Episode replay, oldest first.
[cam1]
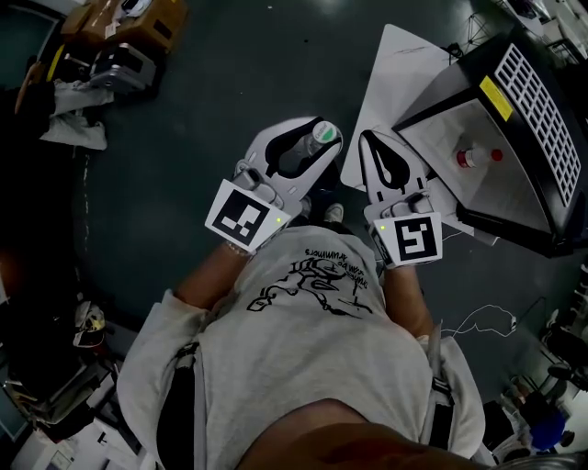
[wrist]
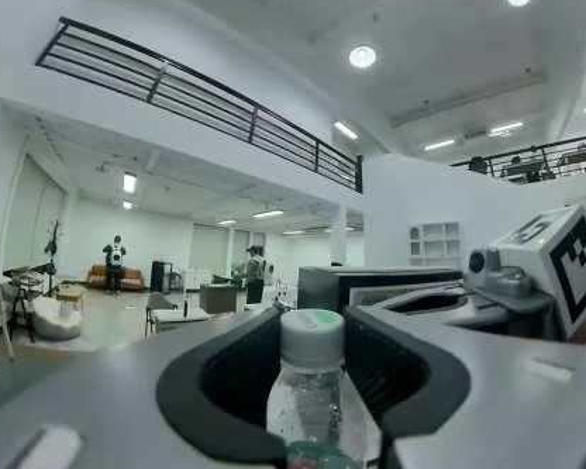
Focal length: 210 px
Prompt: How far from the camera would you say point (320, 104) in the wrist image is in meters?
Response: About 4.58 meters

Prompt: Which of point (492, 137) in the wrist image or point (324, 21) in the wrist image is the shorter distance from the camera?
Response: Point (324, 21) in the wrist image

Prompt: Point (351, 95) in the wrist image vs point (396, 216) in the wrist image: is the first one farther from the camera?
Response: Yep

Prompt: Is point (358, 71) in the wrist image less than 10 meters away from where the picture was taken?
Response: Yep

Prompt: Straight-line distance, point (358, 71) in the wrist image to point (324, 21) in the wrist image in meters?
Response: About 1.60 meters

